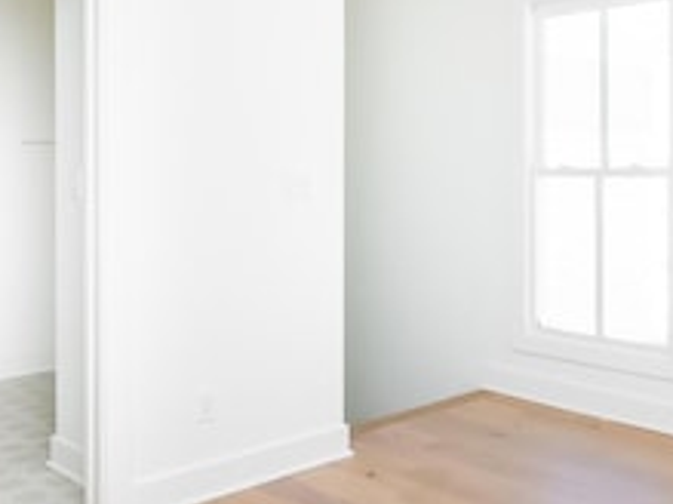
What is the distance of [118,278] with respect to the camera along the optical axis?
3.13 meters

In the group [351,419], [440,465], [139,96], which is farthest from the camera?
[351,419]

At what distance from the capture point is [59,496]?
137 inches

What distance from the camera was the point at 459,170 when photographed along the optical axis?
5078 millimetres

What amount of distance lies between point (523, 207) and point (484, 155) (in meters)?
0.42

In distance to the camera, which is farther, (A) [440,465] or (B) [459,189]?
(B) [459,189]

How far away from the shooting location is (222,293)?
345cm

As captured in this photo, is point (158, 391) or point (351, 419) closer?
point (158, 391)

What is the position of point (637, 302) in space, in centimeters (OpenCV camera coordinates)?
(154, 25, 430)

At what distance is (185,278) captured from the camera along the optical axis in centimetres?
333

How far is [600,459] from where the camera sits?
12.5 ft

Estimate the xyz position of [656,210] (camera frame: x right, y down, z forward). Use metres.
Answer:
(1.61, -0.22, 4.20)

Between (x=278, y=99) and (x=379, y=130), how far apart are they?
2106 mm

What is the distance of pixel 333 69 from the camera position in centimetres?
375

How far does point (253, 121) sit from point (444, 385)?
95.6 inches

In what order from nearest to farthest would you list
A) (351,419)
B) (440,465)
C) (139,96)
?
(139,96)
(440,465)
(351,419)

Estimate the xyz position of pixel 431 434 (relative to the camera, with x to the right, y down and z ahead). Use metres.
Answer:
(0.47, 0.87, 4.18)

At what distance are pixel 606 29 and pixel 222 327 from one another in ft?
8.30

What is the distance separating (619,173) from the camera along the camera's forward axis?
4.34m

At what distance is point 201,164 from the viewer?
11.0ft

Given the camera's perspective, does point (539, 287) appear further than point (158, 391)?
Yes

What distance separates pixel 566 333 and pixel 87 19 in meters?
2.92

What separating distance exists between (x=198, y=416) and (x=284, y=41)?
5.17 ft
